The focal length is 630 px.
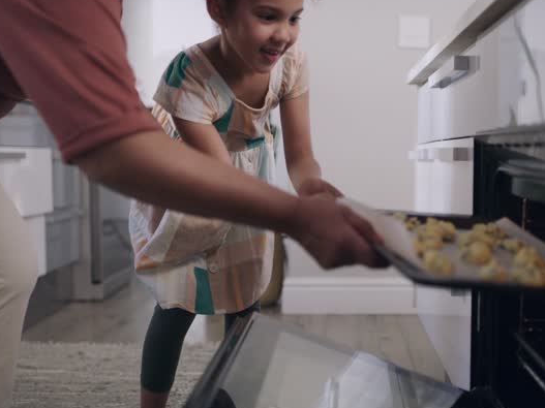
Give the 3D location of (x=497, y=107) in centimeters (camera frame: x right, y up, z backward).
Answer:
(37, 16, -101)

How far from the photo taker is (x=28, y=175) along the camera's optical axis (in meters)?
2.16

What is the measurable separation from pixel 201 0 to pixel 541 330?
2405 millimetres

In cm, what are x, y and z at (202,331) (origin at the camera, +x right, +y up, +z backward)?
(-24, -44, -219)

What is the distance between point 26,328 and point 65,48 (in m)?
1.88

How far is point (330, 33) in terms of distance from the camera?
243 centimetres

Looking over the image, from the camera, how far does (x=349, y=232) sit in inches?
25.5

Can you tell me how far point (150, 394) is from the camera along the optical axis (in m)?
1.28

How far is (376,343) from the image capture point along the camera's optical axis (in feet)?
6.76

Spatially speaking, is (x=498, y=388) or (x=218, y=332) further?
(x=218, y=332)

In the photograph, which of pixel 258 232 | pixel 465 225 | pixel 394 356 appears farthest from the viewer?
pixel 394 356

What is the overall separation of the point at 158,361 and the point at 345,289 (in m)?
1.28

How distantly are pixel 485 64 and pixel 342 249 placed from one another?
0.63 m

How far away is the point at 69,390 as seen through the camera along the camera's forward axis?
1641mm

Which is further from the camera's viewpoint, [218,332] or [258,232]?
[218,332]

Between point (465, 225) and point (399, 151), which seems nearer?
point (465, 225)

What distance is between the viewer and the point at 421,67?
5.62 feet

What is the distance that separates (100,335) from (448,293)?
4.14 feet

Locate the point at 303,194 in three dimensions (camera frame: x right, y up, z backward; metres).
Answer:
(0.05, 0.02, -1.05)

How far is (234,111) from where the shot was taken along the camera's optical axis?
1.24 meters

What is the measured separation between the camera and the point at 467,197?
1187 millimetres

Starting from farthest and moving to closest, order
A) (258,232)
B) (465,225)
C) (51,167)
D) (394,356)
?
(51,167) > (394,356) > (258,232) > (465,225)

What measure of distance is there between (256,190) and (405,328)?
1.71 meters
